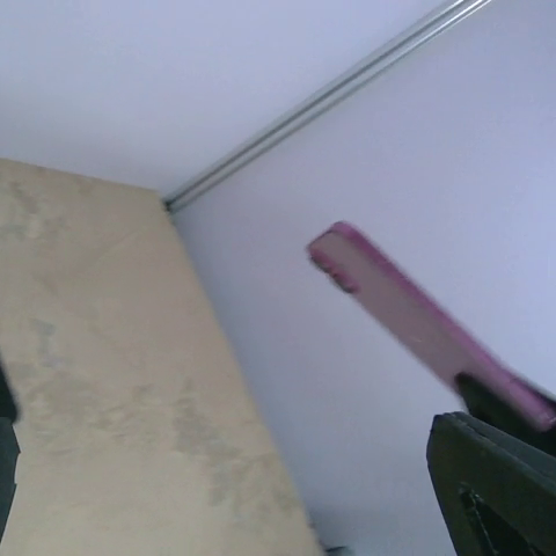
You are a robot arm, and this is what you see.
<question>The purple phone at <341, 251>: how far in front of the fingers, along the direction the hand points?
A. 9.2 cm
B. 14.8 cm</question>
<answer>B. 14.8 cm</answer>
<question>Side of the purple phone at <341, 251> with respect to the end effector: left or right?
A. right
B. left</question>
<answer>A. right</answer>
